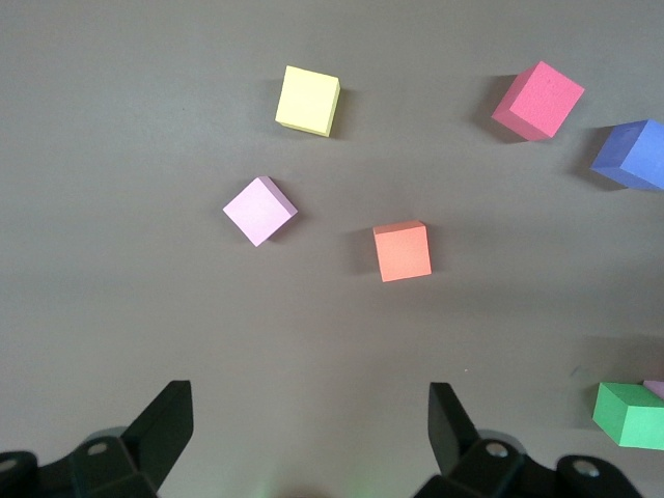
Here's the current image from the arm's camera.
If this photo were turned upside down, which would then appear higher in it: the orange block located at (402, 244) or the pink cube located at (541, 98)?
the orange block
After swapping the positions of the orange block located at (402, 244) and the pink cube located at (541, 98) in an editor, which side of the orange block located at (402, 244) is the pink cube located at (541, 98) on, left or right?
left
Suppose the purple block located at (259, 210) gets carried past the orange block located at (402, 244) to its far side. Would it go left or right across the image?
right
